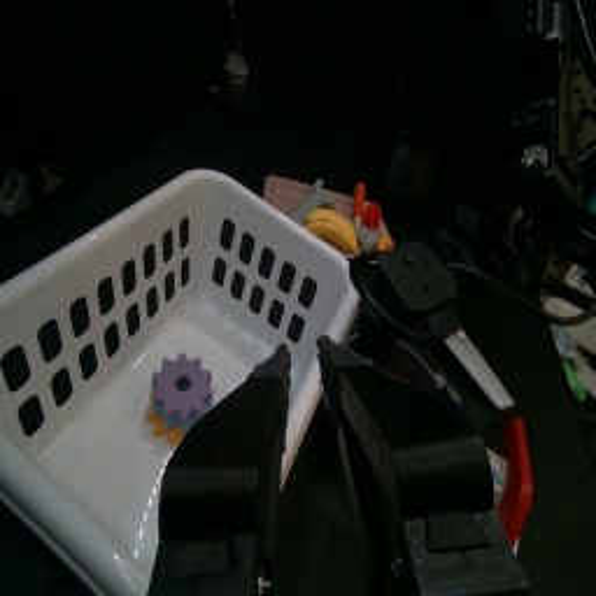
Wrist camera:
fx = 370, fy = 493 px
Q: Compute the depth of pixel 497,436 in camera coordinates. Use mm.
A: 444
